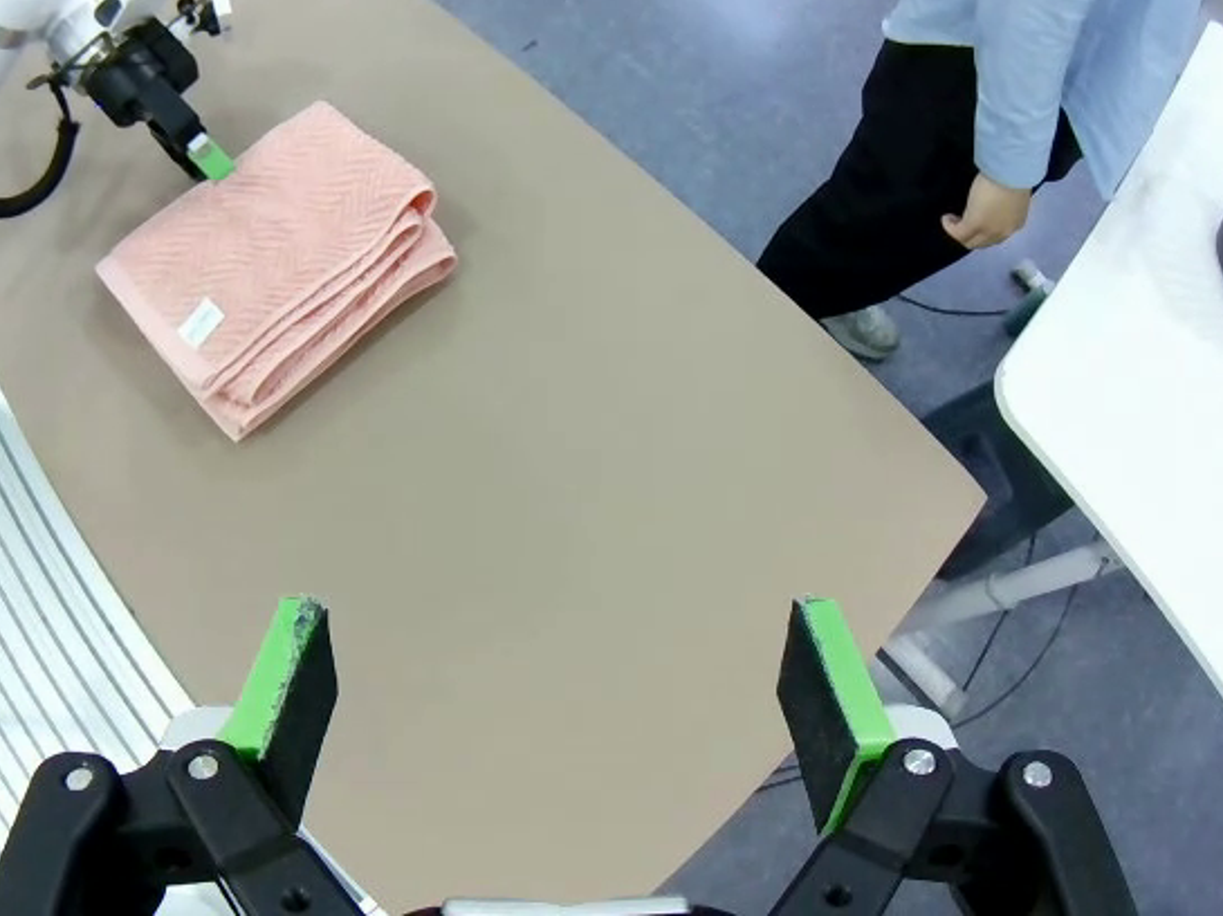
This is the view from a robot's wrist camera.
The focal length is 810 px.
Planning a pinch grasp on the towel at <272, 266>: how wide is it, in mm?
Probably around 255 mm.
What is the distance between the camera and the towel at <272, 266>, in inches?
It's about 24.9 in away.
